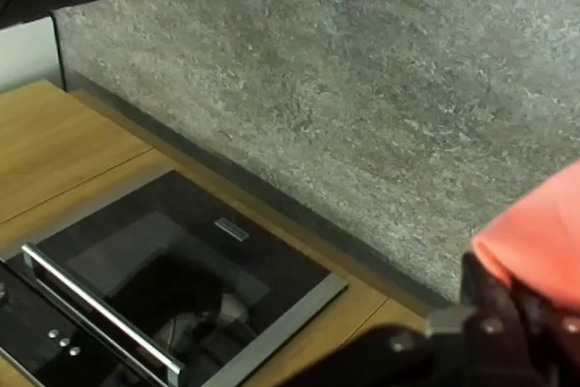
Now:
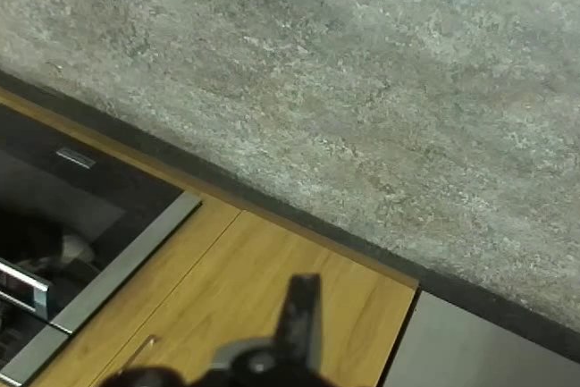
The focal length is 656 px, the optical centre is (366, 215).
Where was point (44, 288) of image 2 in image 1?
[177, 370]
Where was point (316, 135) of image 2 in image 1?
[474, 227]
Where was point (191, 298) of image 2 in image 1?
out of view
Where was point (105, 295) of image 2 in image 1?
[234, 381]
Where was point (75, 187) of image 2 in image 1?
[226, 260]
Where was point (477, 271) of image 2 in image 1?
out of view
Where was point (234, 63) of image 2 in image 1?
[393, 144]
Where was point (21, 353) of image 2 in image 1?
out of view
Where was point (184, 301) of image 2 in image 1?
out of view
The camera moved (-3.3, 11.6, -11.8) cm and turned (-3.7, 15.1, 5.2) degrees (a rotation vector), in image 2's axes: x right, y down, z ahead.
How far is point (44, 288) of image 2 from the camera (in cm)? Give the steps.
In image 1: (177, 370)
Lens distortion: small
Without the rotation = (177, 370) rotated by (3.7, -15.1, -5.2) degrees = (-11, 368)
Parallax in y = 368 - 288 = 80 px
Pixels from centre = 368 - 215 = 153 px
Depth = (focal length · move down - pixels from centre · move ahead) / parallax = (656 · 11.6 - 153 · (-11.8)) / 80 = (7609.6 - (-1805.4)) / 80 = 9415 / 80 = 117.7 cm
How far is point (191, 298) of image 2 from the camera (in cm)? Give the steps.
In image 1: out of view, so can't triangulate
Estimated depth ≈ 136.6 cm
